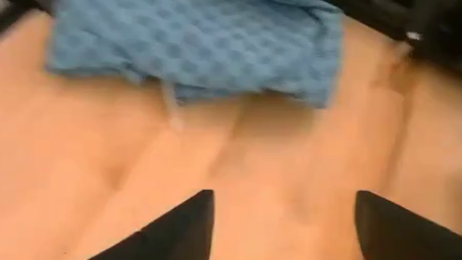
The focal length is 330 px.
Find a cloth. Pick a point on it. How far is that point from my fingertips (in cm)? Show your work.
Where the fingertips would meet: pixel (290, 201), depth: about 10.9 cm
Cloth: pixel (222, 27), depth: about 24.2 cm
Forward = object depth - fingertip depth = 24.2 - 10.9 = 13.3 cm
Right of the fingertips: about -3.7 cm
Down from the fingertips: about -10.5 cm
Total distance = sqrt(forward^2 + right^2 + down^2) = sqrt(13.3^2 + (-3.7)^2 + (-10.5)^2) = 17.3 cm
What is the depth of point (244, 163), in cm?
25.3
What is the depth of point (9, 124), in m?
0.229
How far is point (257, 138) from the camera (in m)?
0.265
